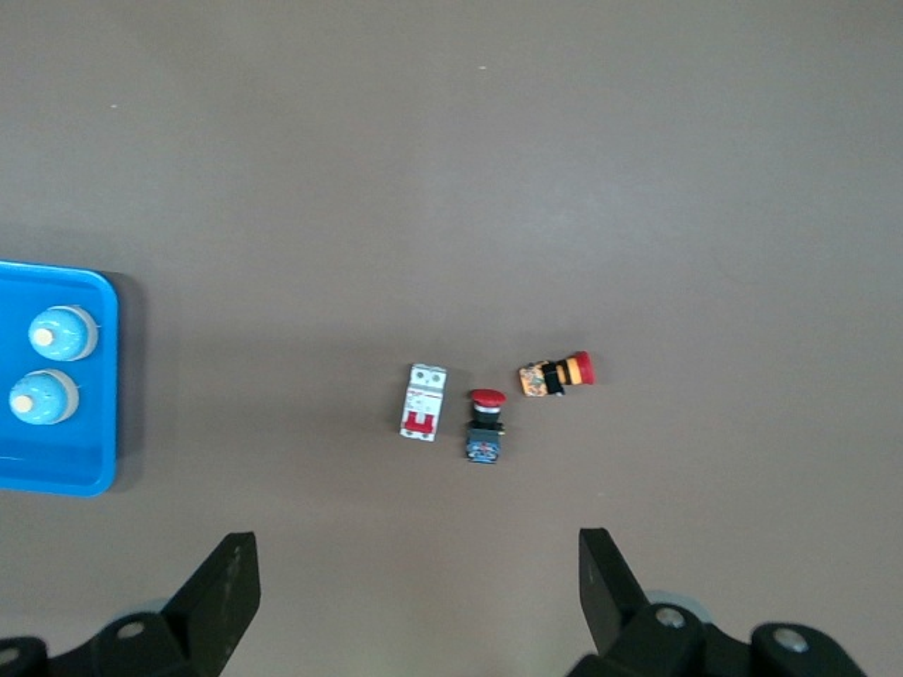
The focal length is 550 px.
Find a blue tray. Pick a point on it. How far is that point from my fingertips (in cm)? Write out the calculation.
Where the fingertips would meet: at (419, 539), depth ≈ 16.4 cm
Blue tray: at (67, 457), depth ≈ 64.6 cm
Forward = object depth − fingertip depth = 64.6 − 16.4 = 48.2 cm
Right of the fingertips ≈ -45.3 cm
Down from the fingertips ≈ 8.0 cm
Distance = √(forward² + right² + down²) = √(48.2² + (-45.3)² + 8.0²) = 66.6 cm
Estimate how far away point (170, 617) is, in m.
0.112
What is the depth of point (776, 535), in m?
0.633
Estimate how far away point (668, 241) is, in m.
0.594
